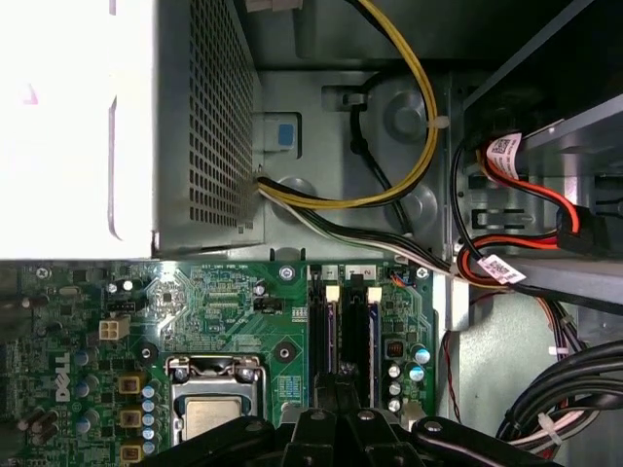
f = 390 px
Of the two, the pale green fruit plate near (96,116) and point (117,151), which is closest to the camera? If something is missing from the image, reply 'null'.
null

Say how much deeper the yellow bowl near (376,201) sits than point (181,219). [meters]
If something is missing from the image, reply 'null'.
null

